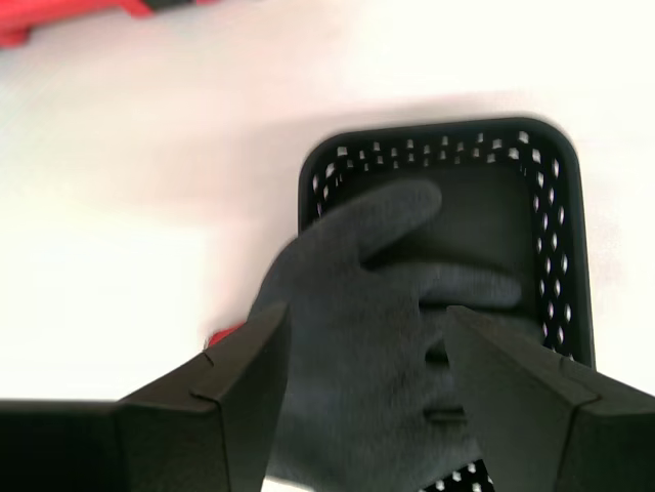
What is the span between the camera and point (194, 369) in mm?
66

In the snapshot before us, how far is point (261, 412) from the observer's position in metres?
0.077

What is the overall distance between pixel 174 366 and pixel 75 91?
0.234 meters

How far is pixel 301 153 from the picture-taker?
0.890ft

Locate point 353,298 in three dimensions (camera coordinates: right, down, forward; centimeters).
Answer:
(0.9, 2.3, 18.3)

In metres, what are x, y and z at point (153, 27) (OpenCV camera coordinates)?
(-0.141, -0.172, 0.305)

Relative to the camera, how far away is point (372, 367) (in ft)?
0.592

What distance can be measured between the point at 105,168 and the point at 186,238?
0.091m

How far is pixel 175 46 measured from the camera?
29.9 centimetres

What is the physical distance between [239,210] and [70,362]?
0.179 m

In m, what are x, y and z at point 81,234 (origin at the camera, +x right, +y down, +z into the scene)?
(-0.197, -0.011, 0.306)

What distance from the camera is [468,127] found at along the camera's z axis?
0.630 ft

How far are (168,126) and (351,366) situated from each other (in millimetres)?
227

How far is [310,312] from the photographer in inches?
7.22

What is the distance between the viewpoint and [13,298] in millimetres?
316

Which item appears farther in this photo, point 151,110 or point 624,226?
point 151,110

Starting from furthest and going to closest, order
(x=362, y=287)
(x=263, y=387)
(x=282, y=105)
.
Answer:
1. (x=282, y=105)
2. (x=362, y=287)
3. (x=263, y=387)

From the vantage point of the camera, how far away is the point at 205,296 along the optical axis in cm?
28.0

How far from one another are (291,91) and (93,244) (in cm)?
19.0

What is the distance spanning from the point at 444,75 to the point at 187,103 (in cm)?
18.5

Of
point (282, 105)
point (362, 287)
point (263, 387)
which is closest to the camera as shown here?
point (263, 387)

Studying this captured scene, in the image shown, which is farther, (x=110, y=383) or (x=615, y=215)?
(x=110, y=383)

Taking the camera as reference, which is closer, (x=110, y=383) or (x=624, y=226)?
(x=624, y=226)
